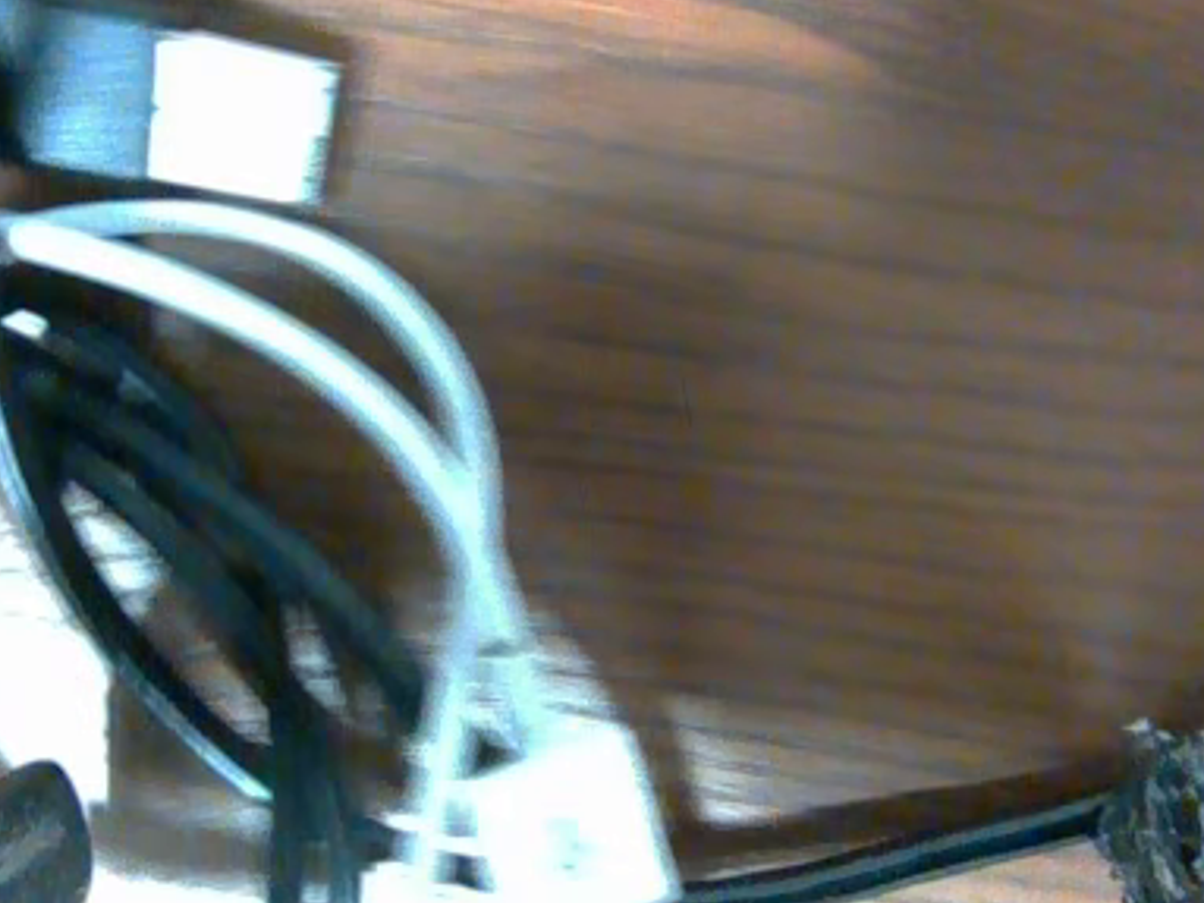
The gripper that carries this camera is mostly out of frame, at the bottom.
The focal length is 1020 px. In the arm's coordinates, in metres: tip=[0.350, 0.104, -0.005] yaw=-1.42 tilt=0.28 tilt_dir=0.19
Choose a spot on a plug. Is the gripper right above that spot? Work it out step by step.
Plug: pixel (567, 822)
Where the gripper would land: (567, 852)
Offset right in the picture ≈ -0.001 m
Offset up in the picture ≈ 0.003 m
Picture right, in the arm's axes = (cos(yaw), sin(yaw)) = (cos(-1.42), sin(-1.42)) = (0.150, -0.989)
Picture up, in the arm's axes = (-sin(yaw), cos(yaw)) = (0.989, 0.150)
Move = offset right × picture right + offset up × picture up = -0.001 × (0.150, -0.989) + 0.003 × (0.989, 0.150) = (0.003, 0.001) m
New position = tip + move = (0.350, 0.104) + (0.003, 0.001) = (0.353, 0.105) m
Distance to move = √(0.003² + 0.001²) = 0.003 m
Lined up (within 0.02 m)? 0.003 < 0.02, so yes
